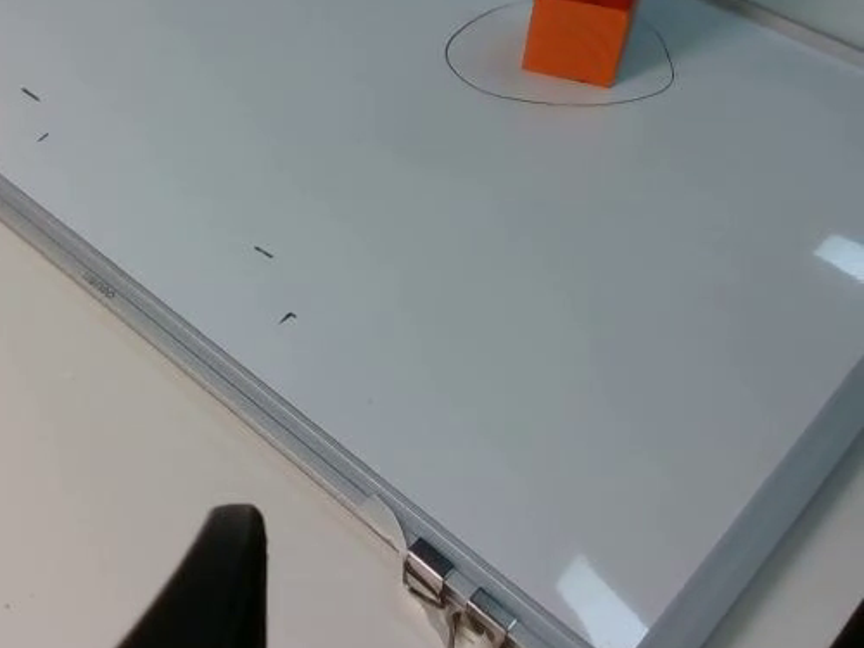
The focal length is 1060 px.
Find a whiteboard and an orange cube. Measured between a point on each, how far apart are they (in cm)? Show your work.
Whiteboard: pixel (562, 329), depth: about 47.7 cm
Orange cube: pixel (578, 38), depth: about 55.8 cm
Gap in the image plane: about 15.1 cm
Depth gap = 55.8 - 47.7 = 8.1 cm
Straight-line distance = sqrt(gap in the image plane^2 + depth gap^2) = sqrt(15.1^2 + 8.1^2) = 17.1 cm
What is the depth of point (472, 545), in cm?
41.4
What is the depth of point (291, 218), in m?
0.529
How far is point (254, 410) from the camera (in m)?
0.461
